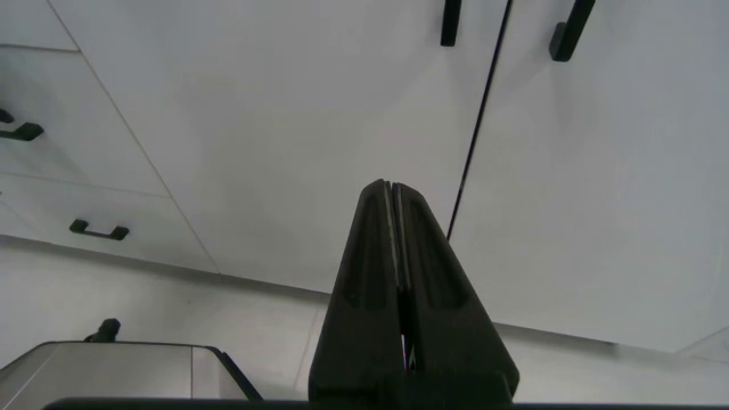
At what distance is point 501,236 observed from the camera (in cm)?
51.7

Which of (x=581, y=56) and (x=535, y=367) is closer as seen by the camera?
(x=581, y=56)

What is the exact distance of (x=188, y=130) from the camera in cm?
44.0

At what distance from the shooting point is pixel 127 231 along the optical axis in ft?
2.15

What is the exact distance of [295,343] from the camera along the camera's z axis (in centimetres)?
73.3

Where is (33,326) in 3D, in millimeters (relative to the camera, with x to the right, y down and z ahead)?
(-675, 249, 772)

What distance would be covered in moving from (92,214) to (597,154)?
756 mm

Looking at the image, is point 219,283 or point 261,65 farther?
point 219,283

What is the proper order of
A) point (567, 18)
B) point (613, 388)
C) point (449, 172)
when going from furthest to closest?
point (613, 388), point (449, 172), point (567, 18)

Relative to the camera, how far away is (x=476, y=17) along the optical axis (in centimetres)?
29.6

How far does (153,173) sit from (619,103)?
21.76 inches

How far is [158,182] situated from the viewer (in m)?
0.53

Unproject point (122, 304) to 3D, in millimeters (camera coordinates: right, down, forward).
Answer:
(-507, 211, 793)

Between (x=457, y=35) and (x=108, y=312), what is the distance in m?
0.85

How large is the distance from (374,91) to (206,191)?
0.990 ft

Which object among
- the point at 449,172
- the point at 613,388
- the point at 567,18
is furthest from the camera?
the point at 613,388

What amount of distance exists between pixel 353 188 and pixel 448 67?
201mm

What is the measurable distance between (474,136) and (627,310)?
0.46m

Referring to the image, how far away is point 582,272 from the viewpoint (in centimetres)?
55.6

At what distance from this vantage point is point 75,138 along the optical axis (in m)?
0.49

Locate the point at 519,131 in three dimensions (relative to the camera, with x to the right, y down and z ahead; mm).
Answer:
(158, -74, 374)

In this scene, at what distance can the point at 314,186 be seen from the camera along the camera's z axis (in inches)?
19.25

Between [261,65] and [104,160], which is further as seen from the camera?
[104,160]
